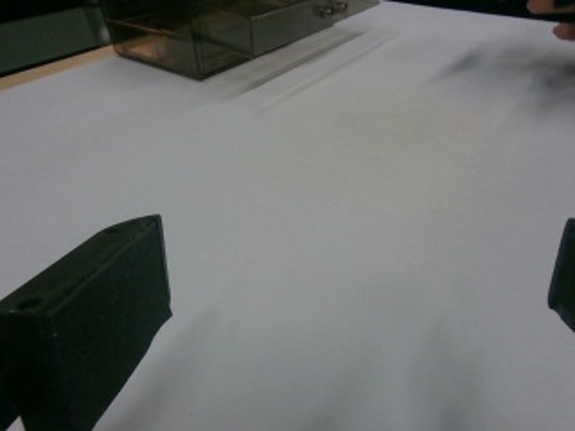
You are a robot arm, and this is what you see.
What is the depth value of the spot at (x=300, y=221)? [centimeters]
21.7 centimeters
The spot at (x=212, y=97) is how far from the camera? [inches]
13.7 inches
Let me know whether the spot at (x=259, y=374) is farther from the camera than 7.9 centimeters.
yes
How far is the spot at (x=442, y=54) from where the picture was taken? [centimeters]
41.2 centimeters
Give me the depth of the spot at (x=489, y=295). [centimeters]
17.2 centimeters
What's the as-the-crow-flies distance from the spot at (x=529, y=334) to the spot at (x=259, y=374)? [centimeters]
11.3 centimeters
